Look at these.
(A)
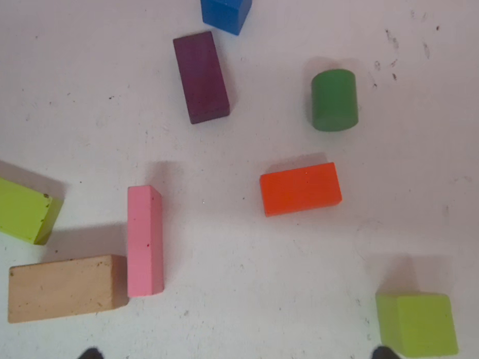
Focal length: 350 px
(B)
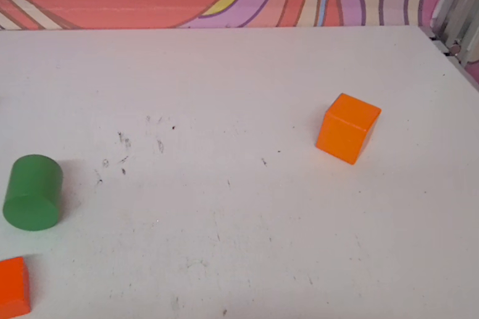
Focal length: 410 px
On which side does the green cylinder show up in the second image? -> left
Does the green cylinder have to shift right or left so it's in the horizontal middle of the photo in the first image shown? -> left
